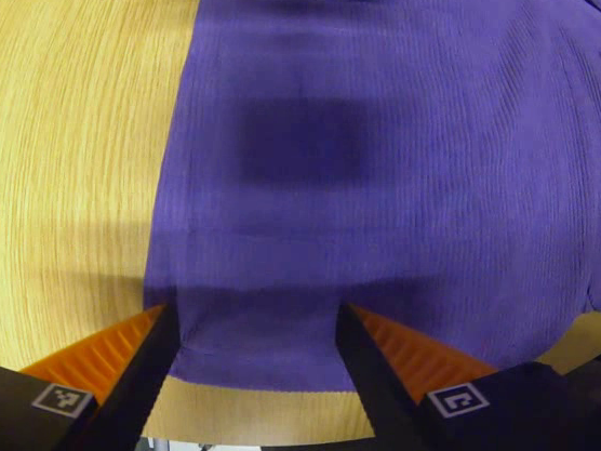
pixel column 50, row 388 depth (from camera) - 0.069 meters
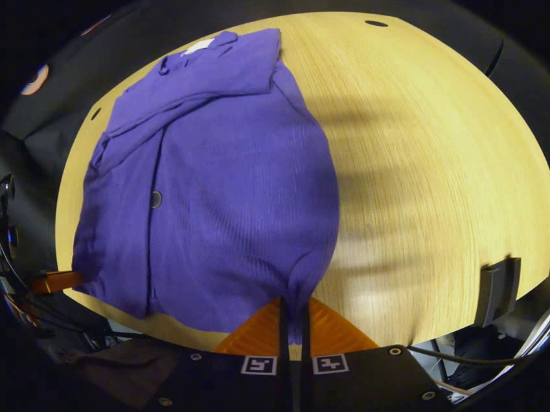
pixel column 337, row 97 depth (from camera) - 0.189 meters
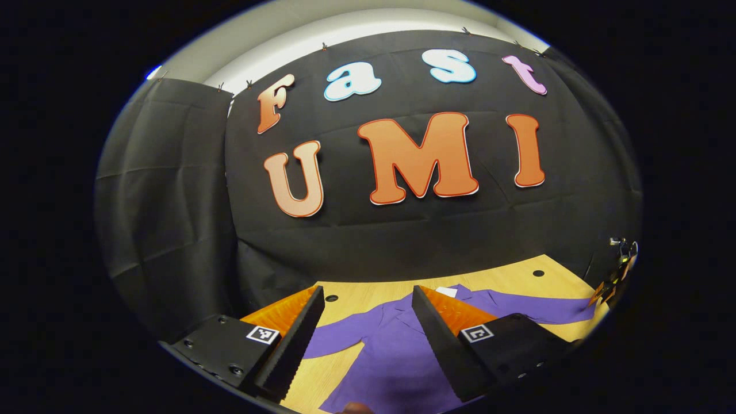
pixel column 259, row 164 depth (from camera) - 0.759 meters
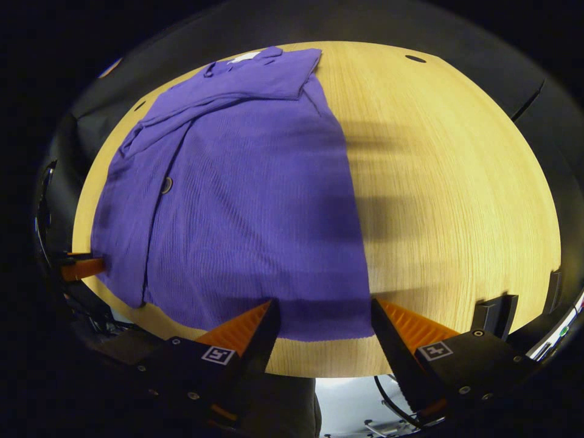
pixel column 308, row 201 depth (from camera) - 0.149 meters
